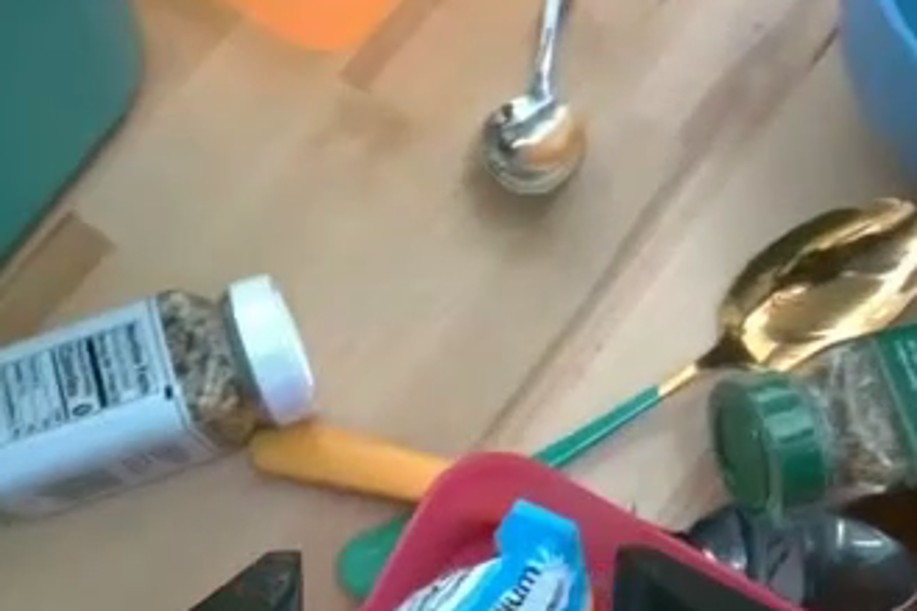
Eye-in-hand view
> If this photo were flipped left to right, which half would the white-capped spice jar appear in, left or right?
right
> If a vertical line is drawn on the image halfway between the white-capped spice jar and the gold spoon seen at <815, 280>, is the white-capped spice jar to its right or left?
left
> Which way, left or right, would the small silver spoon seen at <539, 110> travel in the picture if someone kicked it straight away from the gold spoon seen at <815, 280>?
left
